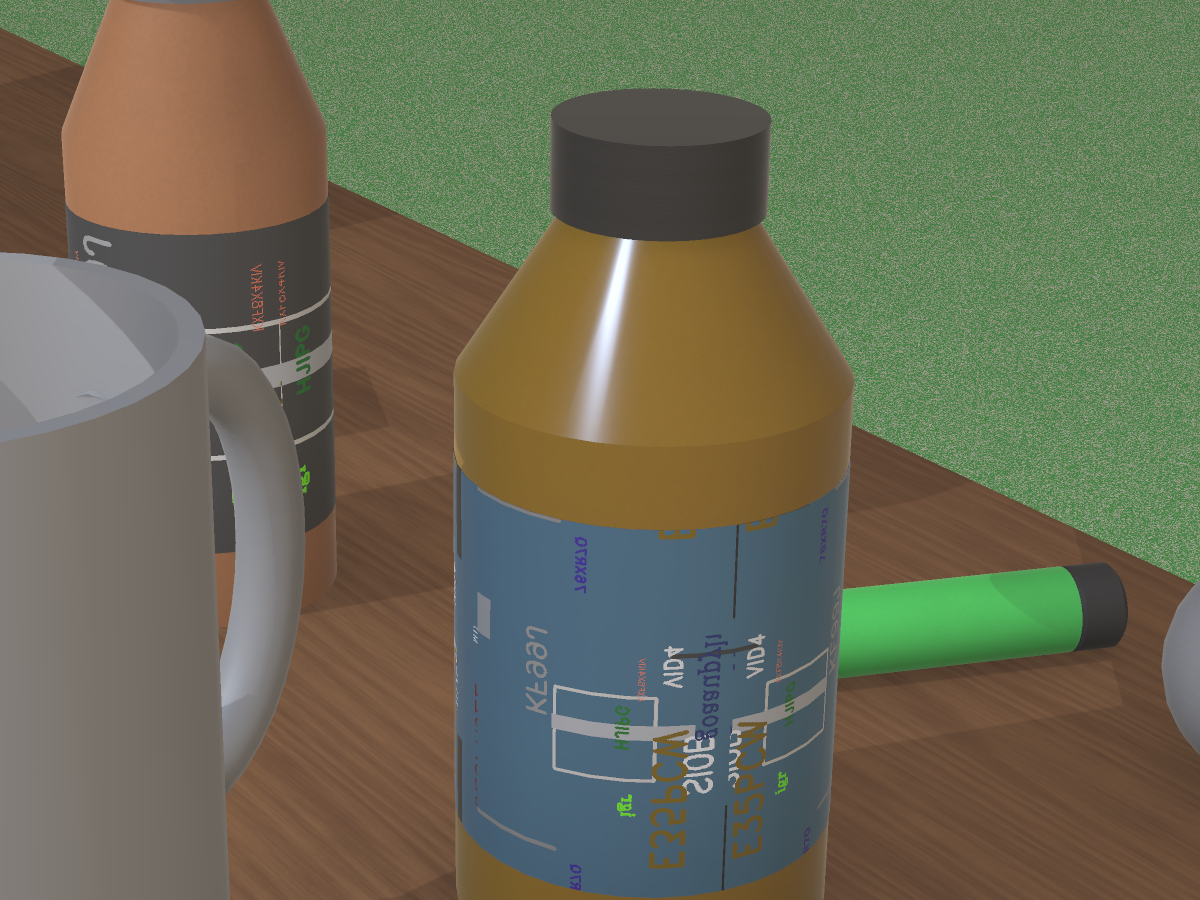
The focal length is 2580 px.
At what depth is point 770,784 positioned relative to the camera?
0.364 metres

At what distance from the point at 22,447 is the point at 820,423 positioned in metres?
0.117

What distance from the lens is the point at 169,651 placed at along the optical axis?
300 mm

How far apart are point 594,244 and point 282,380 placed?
13.1cm

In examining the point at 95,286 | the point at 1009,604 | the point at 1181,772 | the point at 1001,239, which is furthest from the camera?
the point at 1001,239

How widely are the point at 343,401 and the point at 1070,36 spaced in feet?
12.560

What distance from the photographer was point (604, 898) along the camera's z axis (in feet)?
1.198

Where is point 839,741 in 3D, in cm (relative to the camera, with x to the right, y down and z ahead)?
(4.1, 5.0, 43.8)

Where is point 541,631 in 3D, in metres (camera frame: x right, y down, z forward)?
(-0.008, 0.025, 0.353)

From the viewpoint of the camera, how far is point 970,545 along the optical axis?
514 millimetres

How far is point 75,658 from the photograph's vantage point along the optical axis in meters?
0.288

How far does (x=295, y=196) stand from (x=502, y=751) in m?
0.130

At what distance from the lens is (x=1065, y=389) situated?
9.007 ft

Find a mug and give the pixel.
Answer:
(132, 584)

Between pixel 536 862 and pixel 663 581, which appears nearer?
pixel 663 581

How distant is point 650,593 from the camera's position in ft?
1.135

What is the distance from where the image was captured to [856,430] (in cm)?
57.0

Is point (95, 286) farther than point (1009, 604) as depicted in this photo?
No
